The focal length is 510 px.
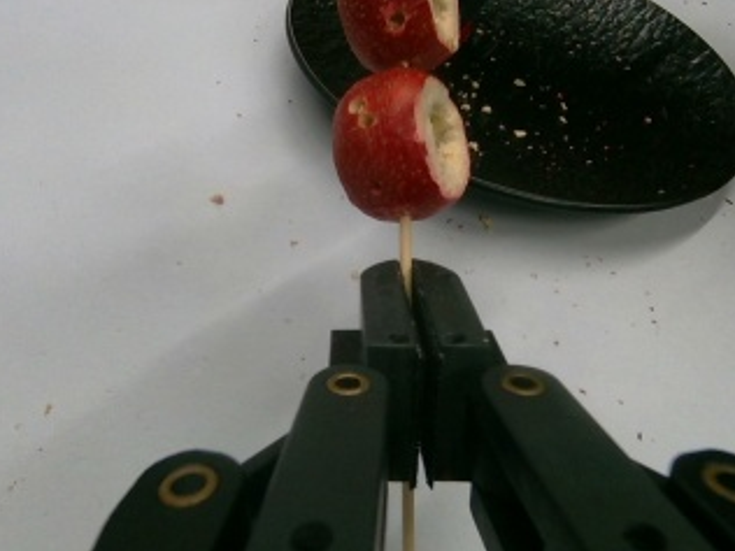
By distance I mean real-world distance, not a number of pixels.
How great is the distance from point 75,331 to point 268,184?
0.081m

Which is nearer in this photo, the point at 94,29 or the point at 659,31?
the point at 94,29

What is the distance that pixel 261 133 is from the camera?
20.0 centimetres

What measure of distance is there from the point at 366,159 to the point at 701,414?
13.9 cm

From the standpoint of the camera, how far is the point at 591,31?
0.268 m

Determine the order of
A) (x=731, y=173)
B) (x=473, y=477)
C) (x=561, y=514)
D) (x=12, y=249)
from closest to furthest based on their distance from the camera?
(x=561, y=514)
(x=473, y=477)
(x=12, y=249)
(x=731, y=173)

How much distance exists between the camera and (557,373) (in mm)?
157

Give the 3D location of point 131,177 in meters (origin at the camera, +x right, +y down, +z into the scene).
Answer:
(-0.084, -0.035, 0.177)

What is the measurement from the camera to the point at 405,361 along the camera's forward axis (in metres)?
0.078

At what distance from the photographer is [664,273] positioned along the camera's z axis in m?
0.189

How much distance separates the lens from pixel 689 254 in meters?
0.197

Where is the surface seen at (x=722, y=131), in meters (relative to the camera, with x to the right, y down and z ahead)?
(0.150, -0.061, 0.216)

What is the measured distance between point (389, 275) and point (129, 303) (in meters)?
0.091

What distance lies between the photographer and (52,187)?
0.553ft

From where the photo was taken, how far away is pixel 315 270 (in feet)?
0.543

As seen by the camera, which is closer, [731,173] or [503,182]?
[503,182]

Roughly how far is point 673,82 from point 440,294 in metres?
0.225
